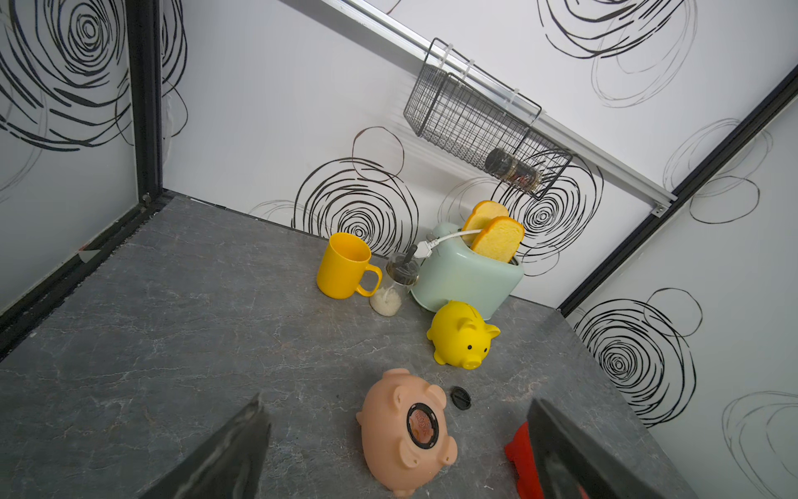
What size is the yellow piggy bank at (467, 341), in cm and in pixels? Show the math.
Real span ≈ 11.1 cm
Edge pixels: (432, 321), (487, 353)
Span in the image = √((487 − 432)² + (353 − 321)²) = 64 px
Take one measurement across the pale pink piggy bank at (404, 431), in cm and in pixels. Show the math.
Real span ≈ 9.9 cm
Edge pixels: (362, 441), (445, 423)
Span in the image = √((445 − 362)² + (441 − 423)²) = 85 px
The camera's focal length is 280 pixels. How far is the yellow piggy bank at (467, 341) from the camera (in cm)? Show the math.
Depth = focal length × real span / span in the image = 280 × 11.1 / 64 = 48.6 cm
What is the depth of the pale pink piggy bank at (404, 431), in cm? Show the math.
Depth = focal length × real span / span in the image = 280 × 9.9 / 85 = 32.6 cm
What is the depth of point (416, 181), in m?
0.677
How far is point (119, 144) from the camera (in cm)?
47.7
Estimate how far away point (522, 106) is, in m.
0.559
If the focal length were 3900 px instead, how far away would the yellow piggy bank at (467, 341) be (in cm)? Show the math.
Depth = focal length × real span / span in the image = 3900 × 11.1 / 64 = 676.4 cm
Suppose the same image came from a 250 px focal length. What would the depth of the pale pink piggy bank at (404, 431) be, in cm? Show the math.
Depth = focal length × real span / span in the image = 250 × 9.9 / 85 = 29.1 cm
